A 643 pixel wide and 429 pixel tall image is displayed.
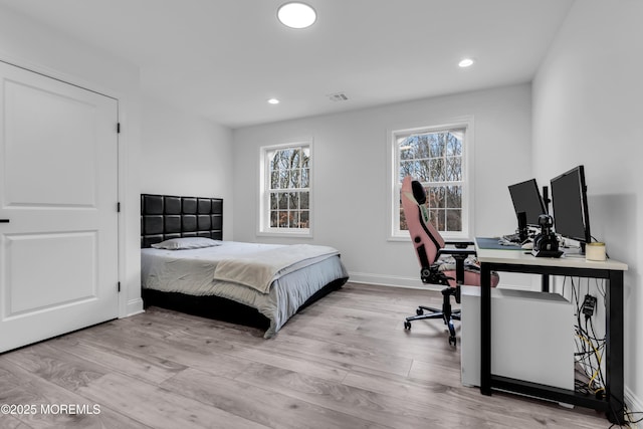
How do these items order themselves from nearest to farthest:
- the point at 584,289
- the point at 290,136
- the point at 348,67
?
the point at 584,289 → the point at 348,67 → the point at 290,136

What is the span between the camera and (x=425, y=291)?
3799 millimetres

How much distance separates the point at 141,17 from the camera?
2.29m

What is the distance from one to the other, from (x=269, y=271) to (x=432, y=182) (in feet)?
8.50

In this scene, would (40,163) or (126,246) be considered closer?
(40,163)

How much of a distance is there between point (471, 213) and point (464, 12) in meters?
2.23

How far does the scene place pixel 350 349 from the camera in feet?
7.27

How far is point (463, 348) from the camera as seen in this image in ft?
5.71

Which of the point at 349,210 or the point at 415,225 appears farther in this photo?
the point at 349,210

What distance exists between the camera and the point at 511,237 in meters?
2.57

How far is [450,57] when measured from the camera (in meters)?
2.90

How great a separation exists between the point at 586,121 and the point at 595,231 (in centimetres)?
71

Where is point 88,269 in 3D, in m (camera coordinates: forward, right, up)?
(2.62, -2.00, -0.48)

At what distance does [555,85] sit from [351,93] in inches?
80.6

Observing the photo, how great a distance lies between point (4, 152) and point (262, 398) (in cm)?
244

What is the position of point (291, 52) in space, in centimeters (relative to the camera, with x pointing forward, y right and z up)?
(281, -27, 149)

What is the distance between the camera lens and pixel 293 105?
4.19 m

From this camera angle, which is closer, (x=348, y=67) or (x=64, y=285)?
(x=64, y=285)

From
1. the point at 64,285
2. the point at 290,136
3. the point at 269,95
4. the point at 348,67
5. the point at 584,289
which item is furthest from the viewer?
the point at 290,136

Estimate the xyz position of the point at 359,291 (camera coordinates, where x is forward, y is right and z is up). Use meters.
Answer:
(3.83, 0.47, -0.97)

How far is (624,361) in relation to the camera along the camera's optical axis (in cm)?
151

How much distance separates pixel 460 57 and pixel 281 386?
3.15 m

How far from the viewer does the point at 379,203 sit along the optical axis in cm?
419
